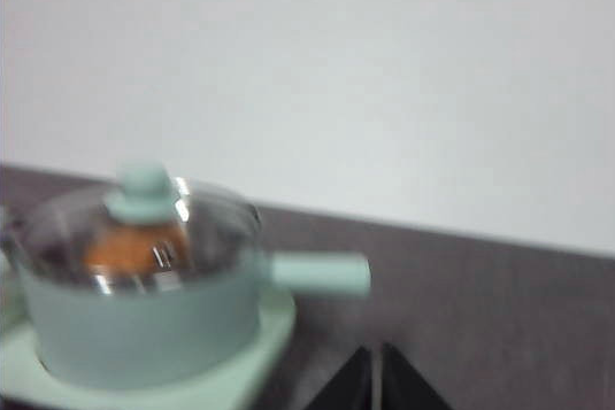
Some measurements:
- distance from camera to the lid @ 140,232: 0.351 m
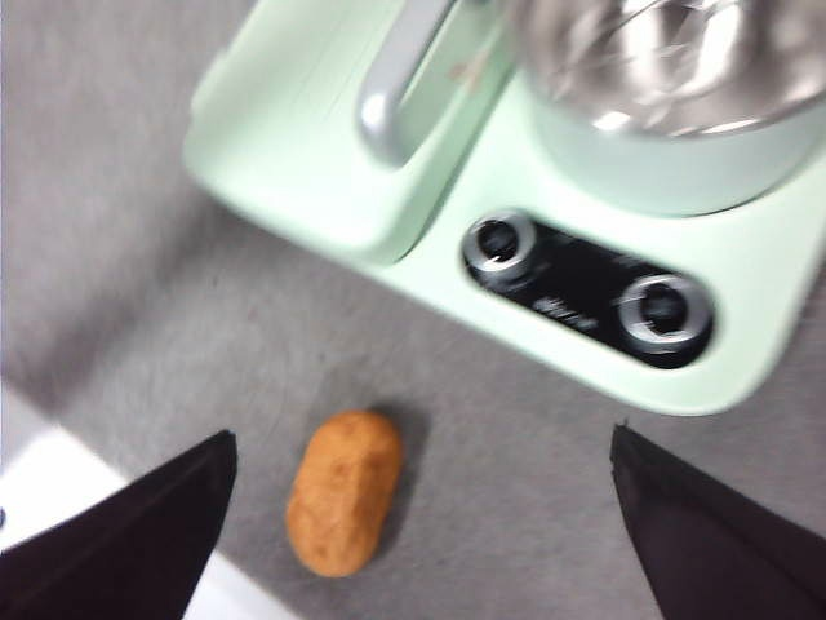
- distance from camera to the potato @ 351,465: 0.320 m
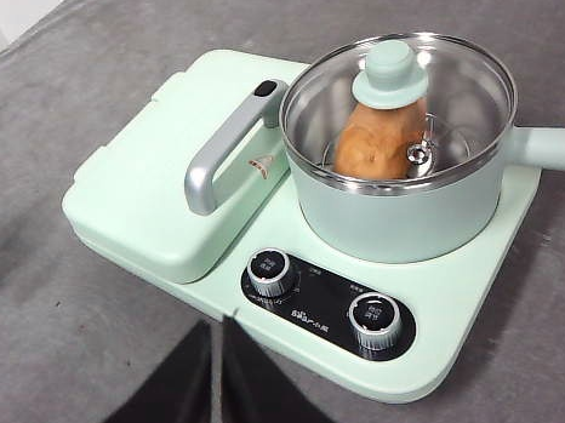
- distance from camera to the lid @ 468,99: 0.397 m
